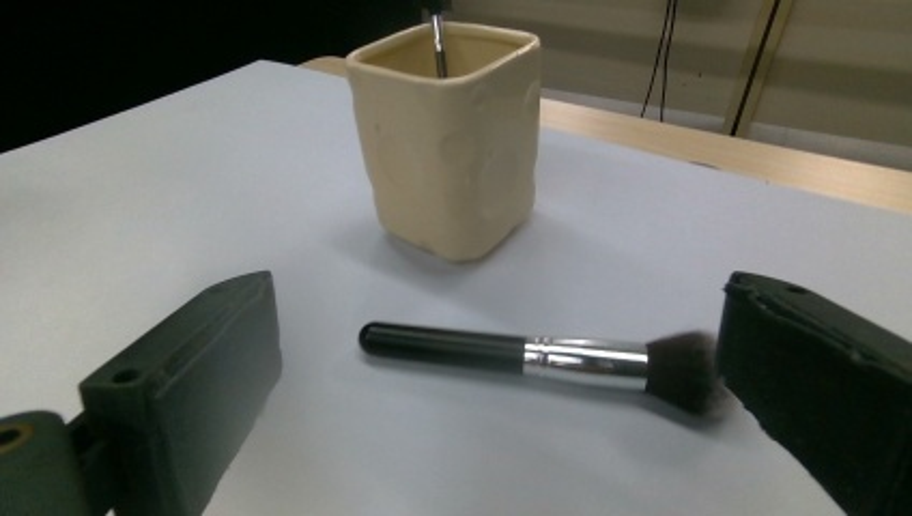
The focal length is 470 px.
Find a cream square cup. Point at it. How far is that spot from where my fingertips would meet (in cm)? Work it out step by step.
Where the fingertips would meet: at (491, 292), depth ≈ 11.2 cm
Cream square cup: at (452, 138), depth ≈ 21.2 cm
Forward = object depth - fingertip depth = 21.2 - 11.2 = 10.0 cm
Right of the fingertips ≈ -1.0 cm
Down from the fingertips ≈ -6.3 cm
Straight-line distance = √(forward² + right² + down²) = √(10.0² + (-1.0)² + (-6.3)²) = 11.9 cm
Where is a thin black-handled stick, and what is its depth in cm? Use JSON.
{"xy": [437, 41], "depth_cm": 26.2}
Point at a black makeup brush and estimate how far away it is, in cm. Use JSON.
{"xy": [538, 353], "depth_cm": 20.0}
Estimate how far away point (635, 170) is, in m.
0.333
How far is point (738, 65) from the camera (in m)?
1.217
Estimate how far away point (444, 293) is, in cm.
25.4
